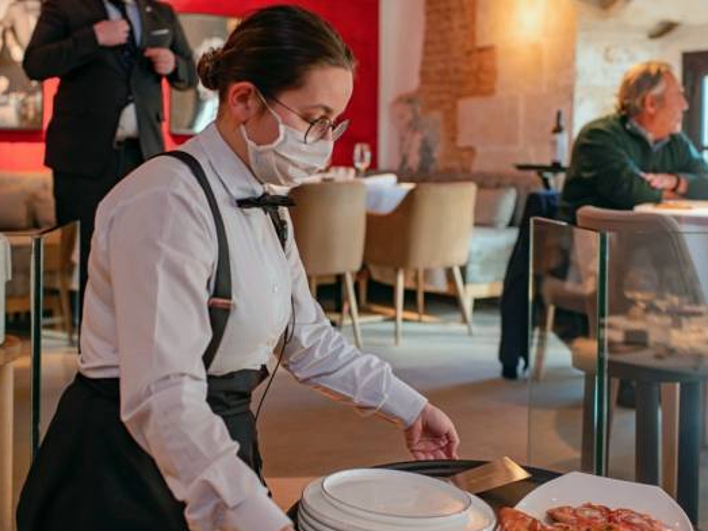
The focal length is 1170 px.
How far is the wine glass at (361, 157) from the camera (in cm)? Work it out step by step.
Edge pixels: (361, 142), (361, 176)
Physical size ≈ 21.5 cm
Size in the image = 176 − 142 = 34 px
Distance from the camera = focal length × physical size / size in the image = 1170 × 21.5 / 34 = 739.9 cm
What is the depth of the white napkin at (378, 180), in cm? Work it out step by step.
Edge pixels: (362, 179), (397, 179)
Physical size ≈ 22.3 cm
Size in the image = 397 − 362 = 35 px
Distance from the camera = focal length × physical size / size in the image = 1170 × 22.3 / 35 = 745.5 cm
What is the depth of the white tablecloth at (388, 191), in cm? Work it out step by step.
Edge pixels: (364, 184), (414, 184)
Physical size ≈ 31.0 cm
Size in the image = 414 − 364 = 50 px
Distance from the camera = focal length × physical size / size in the image = 1170 × 31.0 / 50 = 725.4 cm
